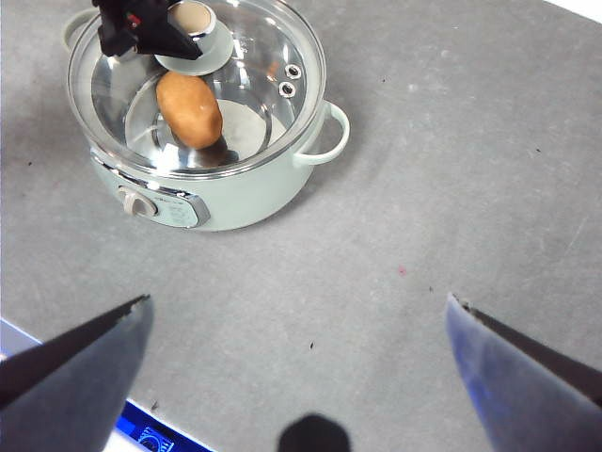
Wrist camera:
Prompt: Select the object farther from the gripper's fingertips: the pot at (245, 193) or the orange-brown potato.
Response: orange-brown potato

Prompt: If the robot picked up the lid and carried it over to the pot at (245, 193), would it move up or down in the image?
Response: down

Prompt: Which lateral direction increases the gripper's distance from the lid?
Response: right

